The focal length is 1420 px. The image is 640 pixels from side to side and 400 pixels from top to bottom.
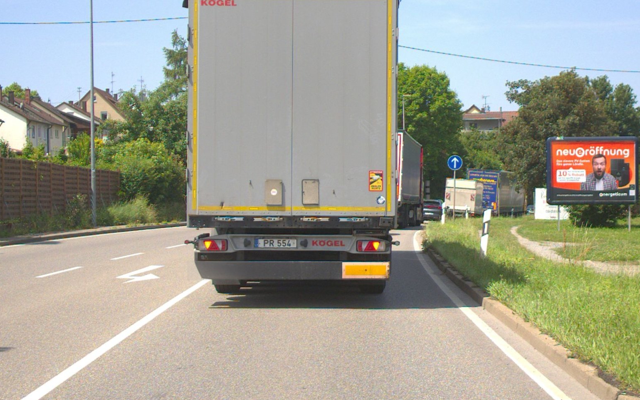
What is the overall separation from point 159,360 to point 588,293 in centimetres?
612

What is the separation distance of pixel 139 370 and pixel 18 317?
502 centimetres

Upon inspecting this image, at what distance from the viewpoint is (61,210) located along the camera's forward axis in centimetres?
4427

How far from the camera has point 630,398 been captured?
953cm

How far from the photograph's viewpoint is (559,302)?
15822 mm

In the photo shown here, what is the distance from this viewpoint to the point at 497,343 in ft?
45.0

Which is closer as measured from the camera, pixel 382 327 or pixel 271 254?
pixel 382 327

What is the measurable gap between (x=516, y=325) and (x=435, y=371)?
12.7 feet

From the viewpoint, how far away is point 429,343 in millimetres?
13716

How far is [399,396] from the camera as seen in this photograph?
10.4 meters

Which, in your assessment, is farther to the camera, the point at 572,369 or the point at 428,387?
the point at 572,369

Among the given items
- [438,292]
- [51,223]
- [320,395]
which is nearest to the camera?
[320,395]

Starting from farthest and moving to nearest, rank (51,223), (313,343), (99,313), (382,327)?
(51,223) → (99,313) → (382,327) → (313,343)

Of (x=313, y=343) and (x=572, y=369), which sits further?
(x=313, y=343)

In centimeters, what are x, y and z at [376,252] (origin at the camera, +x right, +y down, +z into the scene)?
(68, 63, 1702)

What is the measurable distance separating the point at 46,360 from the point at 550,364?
434 cm

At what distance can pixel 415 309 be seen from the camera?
17495 millimetres

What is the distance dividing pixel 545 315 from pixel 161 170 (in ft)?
145

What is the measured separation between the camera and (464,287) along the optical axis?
21258mm

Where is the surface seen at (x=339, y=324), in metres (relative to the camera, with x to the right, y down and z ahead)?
(0.22, 1.36, 15.61)

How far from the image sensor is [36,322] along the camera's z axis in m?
15.8

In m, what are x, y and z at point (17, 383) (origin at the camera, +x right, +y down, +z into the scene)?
(-2.30, 1.39, 10.88)

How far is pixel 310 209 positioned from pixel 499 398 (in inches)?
274
